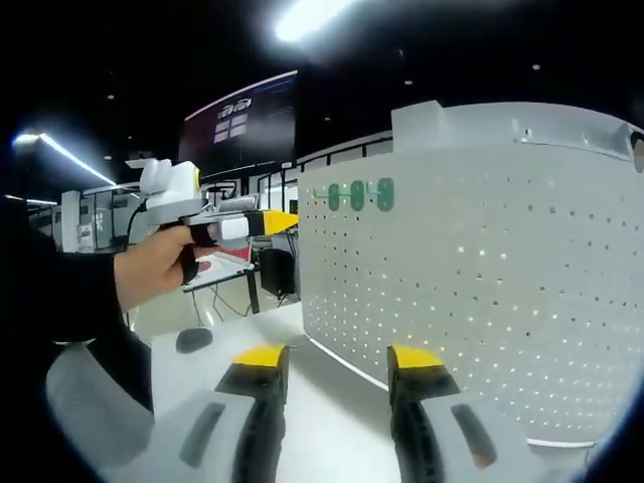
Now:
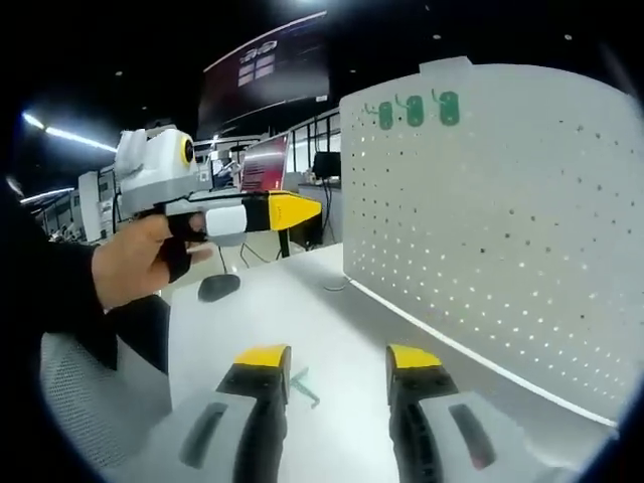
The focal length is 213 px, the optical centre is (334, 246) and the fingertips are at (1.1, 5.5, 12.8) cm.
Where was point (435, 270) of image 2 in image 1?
[391, 325]
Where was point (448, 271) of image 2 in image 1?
[403, 326]
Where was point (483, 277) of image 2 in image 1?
[435, 331]
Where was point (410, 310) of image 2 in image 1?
[366, 366]
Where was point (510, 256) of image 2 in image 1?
[460, 311]
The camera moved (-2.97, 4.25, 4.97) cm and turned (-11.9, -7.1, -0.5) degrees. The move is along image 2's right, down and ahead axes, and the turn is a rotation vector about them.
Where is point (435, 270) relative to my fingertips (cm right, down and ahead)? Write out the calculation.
In image 1: (391, 325)
Lens distortion: too large to triangulate
Depth by eye ≈ 26.3 cm
Right of the camera ≈ 13.5 cm
Down from the camera ≈ 3.1 cm
Offset = (right, down, depth) - fingertips = (13.5, 3.1, 26.3) - (1.1, 5.5, 12.8) = (12.4, -2.4, 13.5) cm
Between the fingers? no
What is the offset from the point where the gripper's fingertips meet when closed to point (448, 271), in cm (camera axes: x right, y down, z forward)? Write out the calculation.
In image 1: (403, 326)
Lens distortion: too large to triangulate
Depth by eye ≈ 24.6 cm
Right of the camera ≈ 14.6 cm
Down from the camera ≈ 3.1 cm
Offset = (right, down, depth) - fingertips = (14.6, 3.1, 24.6) - (1.1, 5.5, 12.8) = (13.5, -2.4, 11.8) cm
Between the fingers? no
